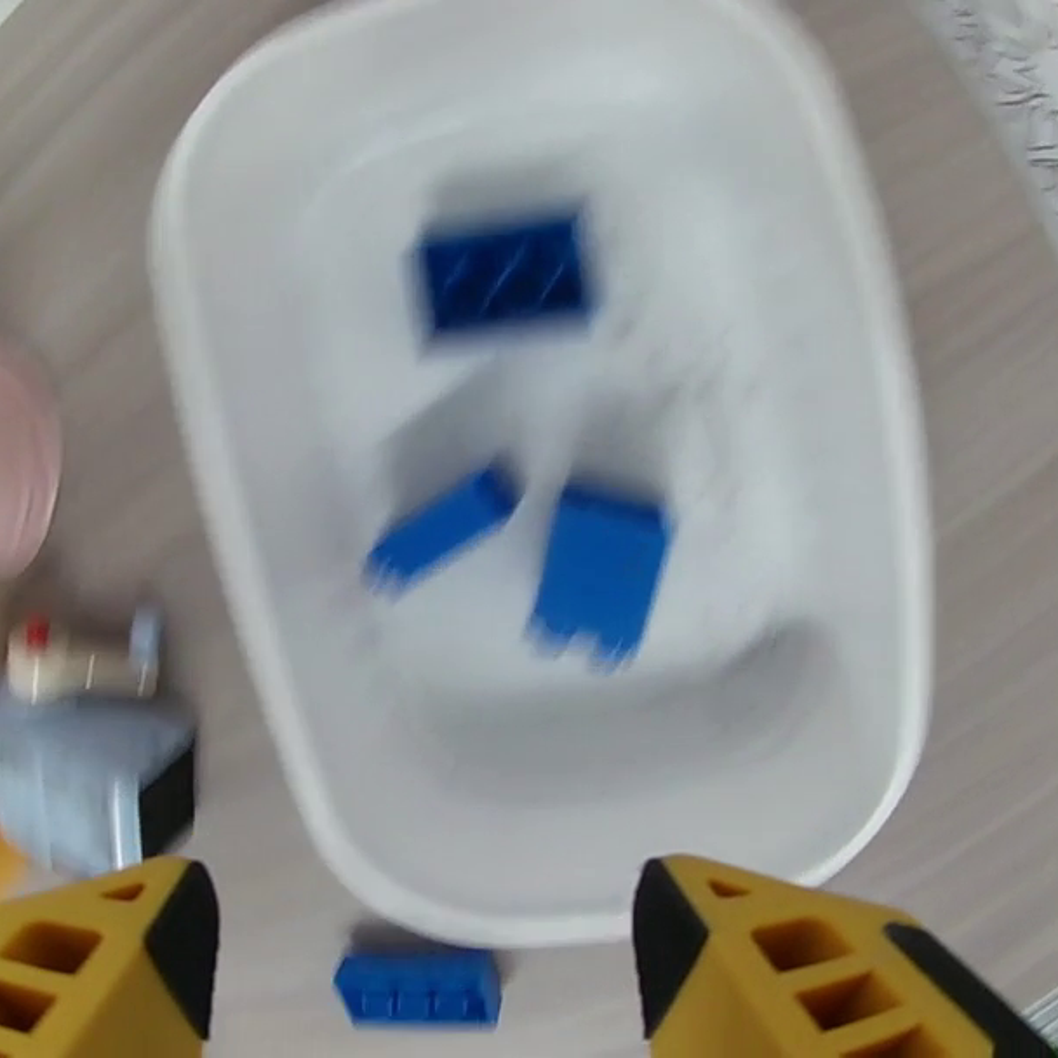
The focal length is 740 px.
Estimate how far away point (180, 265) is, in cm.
15.7
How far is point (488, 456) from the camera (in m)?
0.215
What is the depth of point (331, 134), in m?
0.199
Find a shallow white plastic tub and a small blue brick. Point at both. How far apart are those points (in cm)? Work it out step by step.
Shallow white plastic tub: pixel (488, 787), depth ≈ 23.6 cm
Small blue brick: pixel (474, 508), depth ≈ 19.0 cm
Gap in the image plane ≈ 9.1 cm
Depth gap = 23.6 − 19.0 = 4.6 cm
Straight-line distance = √(gap in the image plane² + depth gap²) = √(9.1² + 4.6²) = 10.2 cm
